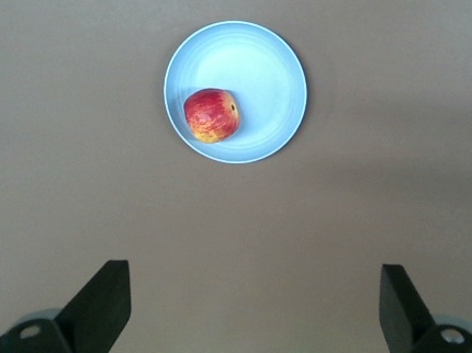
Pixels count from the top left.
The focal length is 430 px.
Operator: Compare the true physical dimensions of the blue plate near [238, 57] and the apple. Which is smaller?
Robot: the apple
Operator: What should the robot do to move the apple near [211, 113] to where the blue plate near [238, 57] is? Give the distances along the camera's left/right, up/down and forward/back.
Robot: right by 1.2 in / up by 3.2 in / forward by 1.9 in
